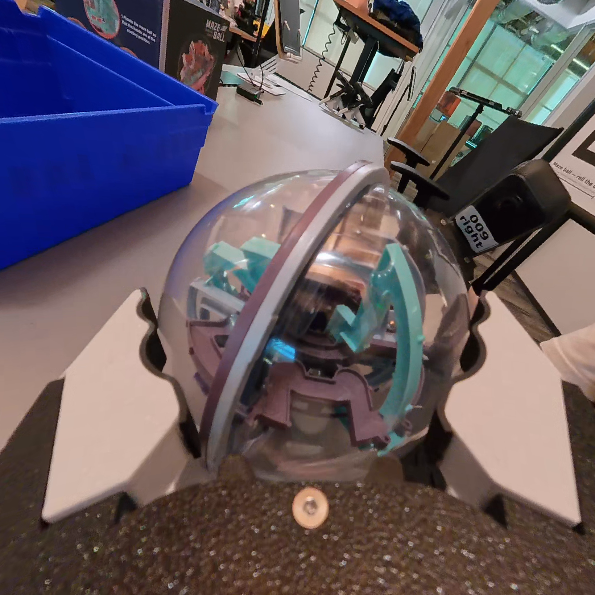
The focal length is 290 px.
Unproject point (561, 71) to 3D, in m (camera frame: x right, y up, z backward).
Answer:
(3.253, 2.780, -3.527)

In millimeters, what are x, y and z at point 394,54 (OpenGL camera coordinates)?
(896, 2216, -2708)

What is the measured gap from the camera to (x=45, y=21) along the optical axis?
0.350 m

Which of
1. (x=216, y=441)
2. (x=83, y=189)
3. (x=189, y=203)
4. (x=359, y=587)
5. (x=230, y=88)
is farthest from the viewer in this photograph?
(x=230, y=88)

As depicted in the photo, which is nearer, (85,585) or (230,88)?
(85,585)

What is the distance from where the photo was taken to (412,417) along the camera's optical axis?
11.6cm

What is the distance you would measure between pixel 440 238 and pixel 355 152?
1.049m

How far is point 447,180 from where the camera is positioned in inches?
52.66

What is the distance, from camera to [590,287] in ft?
8.320

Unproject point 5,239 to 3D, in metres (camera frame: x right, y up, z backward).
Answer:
(-0.190, 0.038, -0.203)

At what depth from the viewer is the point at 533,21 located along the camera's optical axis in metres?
4.760

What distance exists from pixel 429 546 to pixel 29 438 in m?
0.083

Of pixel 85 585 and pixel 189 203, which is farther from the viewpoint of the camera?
pixel 189 203

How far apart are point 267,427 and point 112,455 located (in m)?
0.053

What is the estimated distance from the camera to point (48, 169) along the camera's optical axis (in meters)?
0.202

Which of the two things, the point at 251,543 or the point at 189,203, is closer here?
the point at 251,543

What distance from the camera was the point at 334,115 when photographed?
60.89 inches

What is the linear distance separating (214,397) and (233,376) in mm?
10

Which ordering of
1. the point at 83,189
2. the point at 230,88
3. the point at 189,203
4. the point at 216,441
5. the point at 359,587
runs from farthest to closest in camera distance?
1. the point at 230,88
2. the point at 189,203
3. the point at 83,189
4. the point at 216,441
5. the point at 359,587

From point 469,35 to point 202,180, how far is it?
4.058 meters

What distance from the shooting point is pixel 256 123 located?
77.6 centimetres

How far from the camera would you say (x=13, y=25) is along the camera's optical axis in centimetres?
32.7

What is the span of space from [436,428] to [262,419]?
5.9cm
